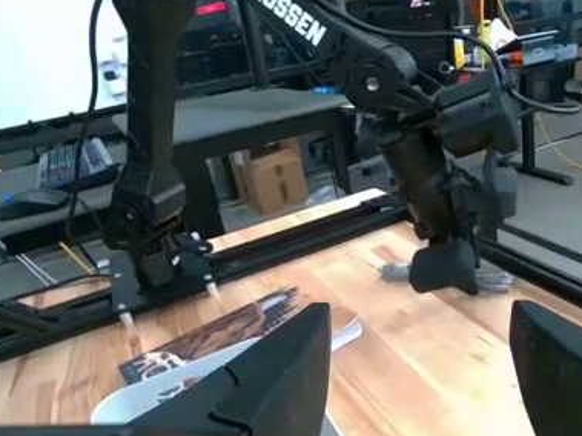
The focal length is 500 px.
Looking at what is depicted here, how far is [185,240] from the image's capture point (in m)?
0.742

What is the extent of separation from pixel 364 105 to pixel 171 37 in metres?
0.214

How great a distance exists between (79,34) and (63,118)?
1.415 ft

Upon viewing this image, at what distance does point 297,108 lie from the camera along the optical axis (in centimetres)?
115.9

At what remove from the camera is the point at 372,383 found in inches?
17.54

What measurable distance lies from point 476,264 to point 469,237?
3.3 centimetres

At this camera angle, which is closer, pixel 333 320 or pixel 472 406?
pixel 472 406

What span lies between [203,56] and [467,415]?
3425 millimetres

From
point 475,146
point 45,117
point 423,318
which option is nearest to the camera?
point 475,146

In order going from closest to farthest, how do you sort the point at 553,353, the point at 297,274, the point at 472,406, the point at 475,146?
the point at 553,353 → the point at 472,406 → the point at 475,146 → the point at 297,274

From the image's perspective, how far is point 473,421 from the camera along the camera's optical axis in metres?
0.373

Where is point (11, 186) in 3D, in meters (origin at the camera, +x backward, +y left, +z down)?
(-1.164, 0.572, -0.064)

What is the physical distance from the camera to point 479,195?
0.514 meters

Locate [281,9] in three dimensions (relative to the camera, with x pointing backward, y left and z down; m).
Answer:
(-0.497, 0.007, -0.200)

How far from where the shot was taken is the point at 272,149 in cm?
336.7

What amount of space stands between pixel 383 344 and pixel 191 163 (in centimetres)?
65.6

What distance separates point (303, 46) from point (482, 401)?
14.49 inches

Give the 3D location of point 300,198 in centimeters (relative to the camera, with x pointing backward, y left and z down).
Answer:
(-345.6, -7.6, -12.9)

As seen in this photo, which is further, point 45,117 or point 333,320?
point 45,117

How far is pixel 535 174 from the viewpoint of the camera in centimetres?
321.2

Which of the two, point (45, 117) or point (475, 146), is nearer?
point (475, 146)

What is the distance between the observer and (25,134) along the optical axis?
110.34 inches

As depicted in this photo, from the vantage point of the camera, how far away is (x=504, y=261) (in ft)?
1.897
